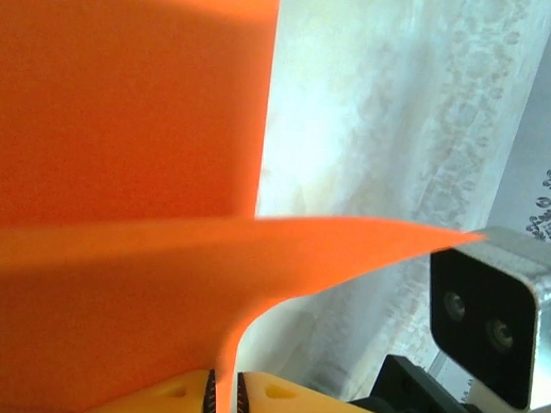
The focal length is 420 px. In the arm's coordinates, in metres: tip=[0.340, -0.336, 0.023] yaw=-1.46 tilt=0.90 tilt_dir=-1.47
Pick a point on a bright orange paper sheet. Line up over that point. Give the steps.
Bright orange paper sheet: at (70, 160)
Going straight down, the gripper lands at: (215, 383)
Error right in the picture: about -0.024 m
Error up in the picture: about 0.057 m
Picture right, in the arm's axes = (cos(yaw), sin(yaw)) = (cos(-1.46), sin(-1.46)) = (0.111, -0.994)
Picture up, in the arm's axes = (-sin(yaw), cos(yaw)) = (0.994, 0.111)
Move = error right * picture right + error up * picture up = -0.024 * (0.111, -0.994) + 0.057 * (0.994, 0.111) = (0.054, 0.030) m
Goal = tip + move = (0.340, -0.336) + (0.054, 0.030) = (0.394, -0.306) m
Distance to move = sqrt(0.054^2 + 0.030^2) = 0.062 m
Lined up before the move (within 0.02 m)? 0.062 >= 0.02, so no
